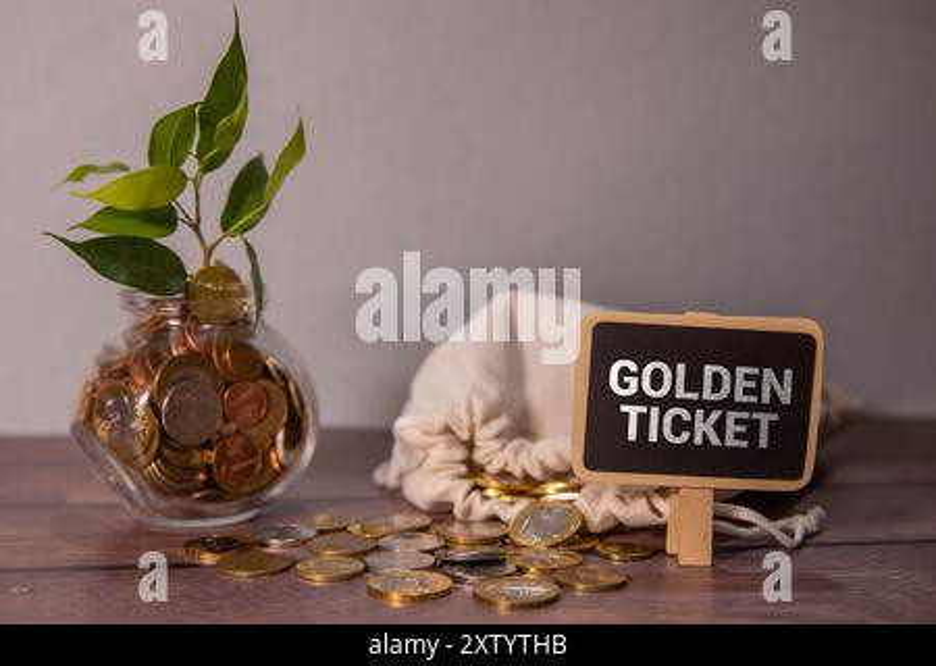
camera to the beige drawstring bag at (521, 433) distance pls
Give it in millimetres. Its depth is about 655 mm.
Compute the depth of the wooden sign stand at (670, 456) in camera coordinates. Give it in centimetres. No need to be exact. About 54 cm.
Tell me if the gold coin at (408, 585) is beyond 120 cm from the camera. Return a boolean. false
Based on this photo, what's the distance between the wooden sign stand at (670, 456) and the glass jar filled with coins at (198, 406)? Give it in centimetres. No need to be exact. Roughly 15 cm.
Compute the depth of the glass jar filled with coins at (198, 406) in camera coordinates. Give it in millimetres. It's about 570 mm away.
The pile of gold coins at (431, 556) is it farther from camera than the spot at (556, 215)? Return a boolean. false
